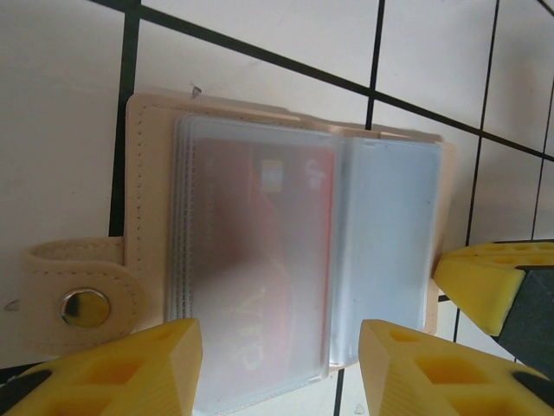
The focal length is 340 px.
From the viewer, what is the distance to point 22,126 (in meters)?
0.083

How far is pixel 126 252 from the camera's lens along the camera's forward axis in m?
0.096

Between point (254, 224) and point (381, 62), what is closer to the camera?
point (254, 224)

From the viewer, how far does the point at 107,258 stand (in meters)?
0.095

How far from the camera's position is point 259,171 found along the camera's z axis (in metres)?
0.113

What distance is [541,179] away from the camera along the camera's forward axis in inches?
10.36

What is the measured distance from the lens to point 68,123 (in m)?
0.088

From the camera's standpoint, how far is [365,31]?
14.4cm

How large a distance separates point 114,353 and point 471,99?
0.214 meters

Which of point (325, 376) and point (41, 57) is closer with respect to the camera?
point (41, 57)

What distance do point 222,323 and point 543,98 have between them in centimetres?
28.2

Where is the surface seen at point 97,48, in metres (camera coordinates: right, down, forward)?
(-0.047, -0.043, 0.090)

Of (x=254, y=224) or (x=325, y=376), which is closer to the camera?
(x=254, y=224)

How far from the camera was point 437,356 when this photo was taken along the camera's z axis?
0.070 metres

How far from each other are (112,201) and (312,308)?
0.262ft

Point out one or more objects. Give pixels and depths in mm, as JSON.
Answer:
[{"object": "sleeved red card", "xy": [260, 261], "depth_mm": 116}, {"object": "card holder", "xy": [385, 235], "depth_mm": 151}]

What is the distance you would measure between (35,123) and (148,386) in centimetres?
6.9

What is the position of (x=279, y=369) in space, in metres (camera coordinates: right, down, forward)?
(0.001, 0.059, 0.125)
